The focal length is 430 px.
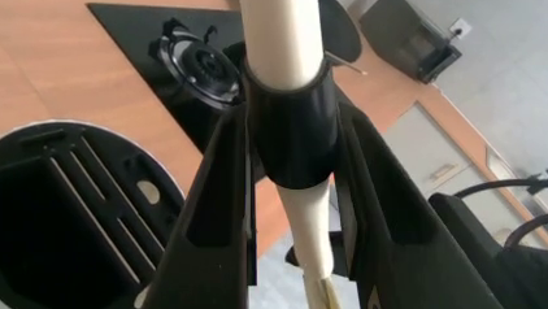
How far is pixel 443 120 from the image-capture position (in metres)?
1.624

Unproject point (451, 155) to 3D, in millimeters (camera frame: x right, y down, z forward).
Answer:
(673, 1, 1616)

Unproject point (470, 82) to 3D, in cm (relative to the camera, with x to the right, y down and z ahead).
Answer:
(80.1, -29.5, 172.0)

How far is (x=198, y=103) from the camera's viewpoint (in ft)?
2.411

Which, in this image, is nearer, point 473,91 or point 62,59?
point 62,59

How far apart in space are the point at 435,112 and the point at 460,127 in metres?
0.123

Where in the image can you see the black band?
[292, 139]

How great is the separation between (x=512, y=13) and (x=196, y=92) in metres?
1.422

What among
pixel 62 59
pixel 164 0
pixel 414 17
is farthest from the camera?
pixel 414 17

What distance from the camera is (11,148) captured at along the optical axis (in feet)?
0.734

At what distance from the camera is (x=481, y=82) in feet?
5.585

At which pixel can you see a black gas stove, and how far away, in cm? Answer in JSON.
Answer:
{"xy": [187, 52], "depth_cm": 74.7}

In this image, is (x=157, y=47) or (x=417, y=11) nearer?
(x=157, y=47)

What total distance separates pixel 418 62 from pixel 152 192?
159.7 centimetres

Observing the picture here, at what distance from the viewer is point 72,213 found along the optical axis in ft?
0.763

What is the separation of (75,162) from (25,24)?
42.8 cm

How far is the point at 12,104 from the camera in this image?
18.57 inches

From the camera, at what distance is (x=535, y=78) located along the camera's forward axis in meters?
1.613

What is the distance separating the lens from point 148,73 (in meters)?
0.687
